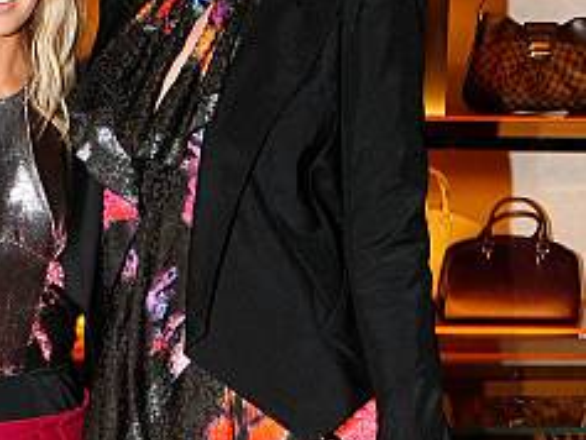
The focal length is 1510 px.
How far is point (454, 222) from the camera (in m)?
2.992
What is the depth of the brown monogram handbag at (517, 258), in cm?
294.1
